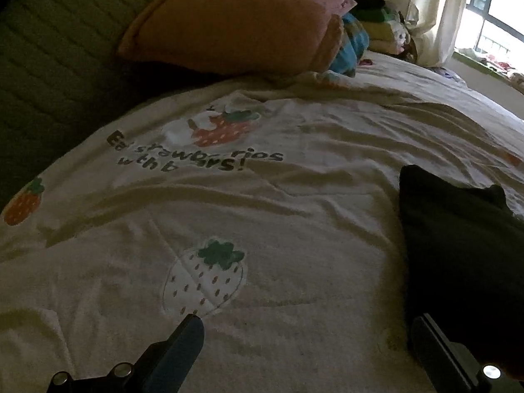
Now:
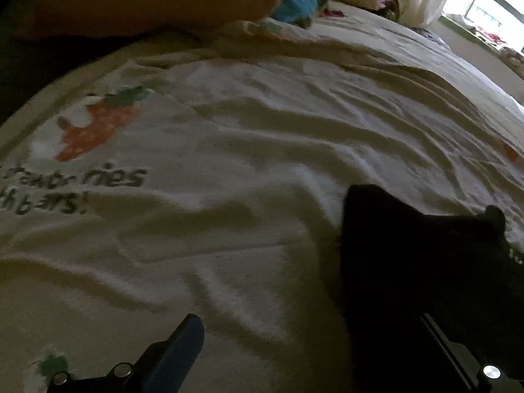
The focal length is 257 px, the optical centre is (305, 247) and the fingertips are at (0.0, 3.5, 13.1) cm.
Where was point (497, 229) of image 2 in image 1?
[497, 195]
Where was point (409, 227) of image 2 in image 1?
[440, 189]
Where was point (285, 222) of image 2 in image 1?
[369, 184]
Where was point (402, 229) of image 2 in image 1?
[434, 187]
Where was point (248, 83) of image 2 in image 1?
[326, 115]
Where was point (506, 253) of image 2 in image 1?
[509, 214]
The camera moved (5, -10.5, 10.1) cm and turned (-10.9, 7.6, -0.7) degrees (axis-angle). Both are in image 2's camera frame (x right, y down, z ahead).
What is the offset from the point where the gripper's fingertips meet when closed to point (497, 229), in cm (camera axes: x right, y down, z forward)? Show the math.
Same point in image 1: (497, 195)
Lens distortion: too large to triangulate
Depth: about 19.1 cm
Right of the camera: about 18.0 cm
Down from the camera: about -1.6 cm
From the fingertips = (right, down, depth) - fingertips = (18.0, -1.6, 19.1) - (0.0, 3.5, 13.1) = (18.0, -5.1, 6.0) cm
Would closing now pinch that exact spot? no
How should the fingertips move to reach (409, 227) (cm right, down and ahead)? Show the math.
Same point in image 1: (440, 189)
Lens distortion: too large to triangulate
Depth: about 16.0 cm
Right of the camera: about 6.9 cm
Down from the camera: about -1.3 cm
From the fingertips = (right, down, depth) - fingertips = (6.9, -1.3, 16.0) - (0.0, 3.5, 13.1) = (6.9, -4.8, 2.9) cm
Would closing now pinch that exact spot? no
